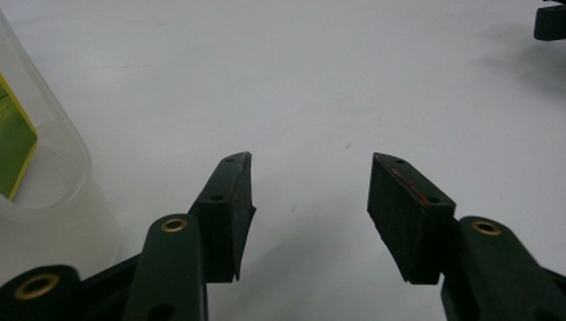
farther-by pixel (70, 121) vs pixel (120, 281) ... 10.2 cm
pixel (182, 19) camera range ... 26.0 cm
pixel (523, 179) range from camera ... 15.9 cm
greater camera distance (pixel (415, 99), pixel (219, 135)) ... pixel (415, 99)
